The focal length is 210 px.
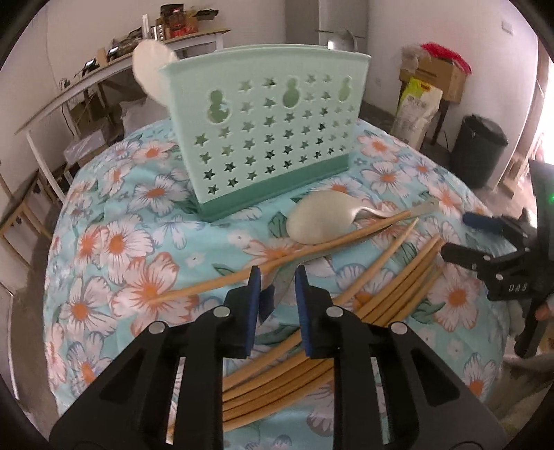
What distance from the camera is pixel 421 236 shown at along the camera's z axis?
0.172 metres

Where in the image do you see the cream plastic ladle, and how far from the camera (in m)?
(320, 217), 0.166 m

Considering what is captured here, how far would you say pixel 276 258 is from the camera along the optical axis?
0.498 feet

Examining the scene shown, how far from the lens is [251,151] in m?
0.168

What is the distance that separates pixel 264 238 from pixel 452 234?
0.645 ft

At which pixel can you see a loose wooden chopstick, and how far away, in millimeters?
[311,248], 157 millimeters

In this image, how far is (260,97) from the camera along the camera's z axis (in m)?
0.136

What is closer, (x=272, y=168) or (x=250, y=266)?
(x=250, y=266)

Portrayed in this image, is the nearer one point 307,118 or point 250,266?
point 250,266

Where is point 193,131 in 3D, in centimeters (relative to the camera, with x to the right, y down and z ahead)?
(-5.8, -6.1, 12.9)

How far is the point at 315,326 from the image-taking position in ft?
0.236

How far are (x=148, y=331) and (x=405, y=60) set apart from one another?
179.9 cm

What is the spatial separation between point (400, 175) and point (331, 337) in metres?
0.230

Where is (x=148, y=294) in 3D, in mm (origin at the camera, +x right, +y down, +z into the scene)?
(-97, 55, 131)

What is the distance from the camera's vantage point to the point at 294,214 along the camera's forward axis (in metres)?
0.173

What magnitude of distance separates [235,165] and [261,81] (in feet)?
0.236

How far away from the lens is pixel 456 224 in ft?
0.584

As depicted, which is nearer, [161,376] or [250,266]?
[161,376]

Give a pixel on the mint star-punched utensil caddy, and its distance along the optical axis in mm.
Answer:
(266, 127), 158 mm

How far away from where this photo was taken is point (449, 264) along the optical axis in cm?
14.7
